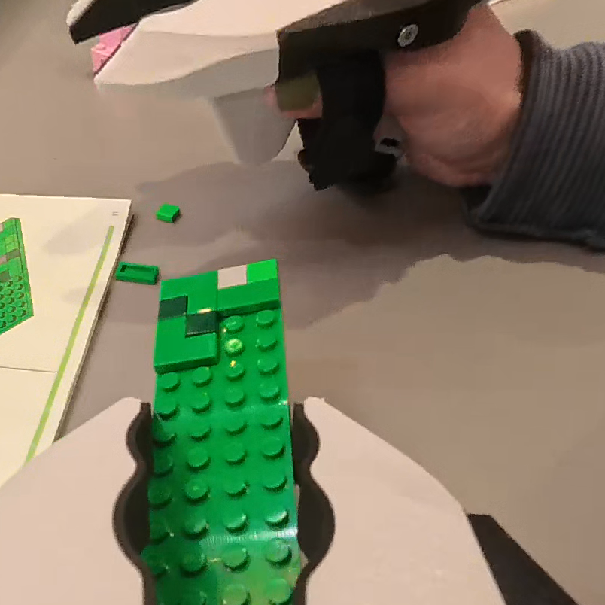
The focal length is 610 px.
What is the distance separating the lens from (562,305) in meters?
0.26

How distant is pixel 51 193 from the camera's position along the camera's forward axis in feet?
0.92

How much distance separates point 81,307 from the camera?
0.23 m

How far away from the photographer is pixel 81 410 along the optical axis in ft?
0.64

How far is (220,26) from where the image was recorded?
19.5 cm

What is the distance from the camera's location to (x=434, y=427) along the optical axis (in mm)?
205

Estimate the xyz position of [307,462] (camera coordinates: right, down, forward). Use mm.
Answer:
(0, 31, 112)

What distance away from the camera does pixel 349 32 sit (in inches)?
7.79

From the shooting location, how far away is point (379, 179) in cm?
31.2

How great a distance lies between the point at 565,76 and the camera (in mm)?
259
